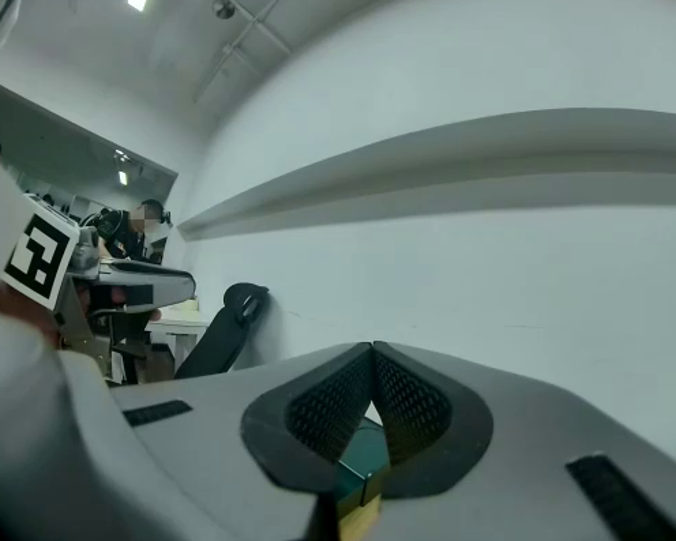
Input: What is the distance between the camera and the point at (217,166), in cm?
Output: The depth is 148.9 cm.
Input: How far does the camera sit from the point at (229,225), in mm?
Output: Somewhere near 1386 mm.
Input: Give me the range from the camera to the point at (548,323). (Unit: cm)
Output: Depth: 30.6 cm.
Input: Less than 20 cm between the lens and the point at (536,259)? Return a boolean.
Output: False
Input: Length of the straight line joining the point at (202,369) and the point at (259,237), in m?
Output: The distance is about 0.668 m.
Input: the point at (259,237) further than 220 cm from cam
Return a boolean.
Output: False
